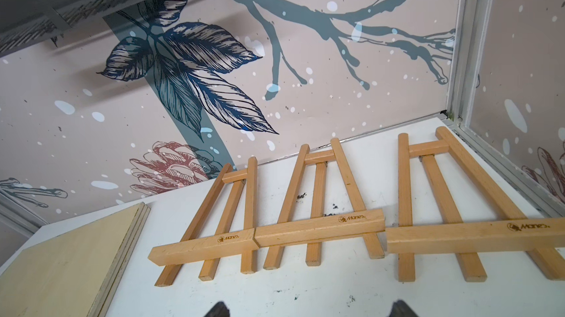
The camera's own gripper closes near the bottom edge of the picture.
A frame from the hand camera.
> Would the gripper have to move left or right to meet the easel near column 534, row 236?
Right.
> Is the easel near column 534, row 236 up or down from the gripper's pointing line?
Down.
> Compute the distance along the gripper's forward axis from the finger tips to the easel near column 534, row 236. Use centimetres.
12.8 centimeters.
